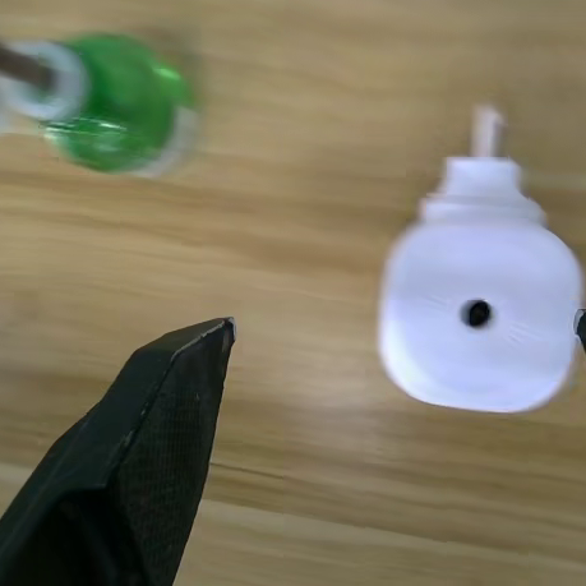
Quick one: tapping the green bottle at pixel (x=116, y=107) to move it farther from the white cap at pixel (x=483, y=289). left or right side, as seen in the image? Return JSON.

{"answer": "right"}

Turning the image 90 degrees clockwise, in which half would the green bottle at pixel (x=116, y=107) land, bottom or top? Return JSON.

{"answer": "top"}

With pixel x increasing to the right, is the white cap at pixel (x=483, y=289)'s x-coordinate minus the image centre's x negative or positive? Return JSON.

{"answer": "positive"}

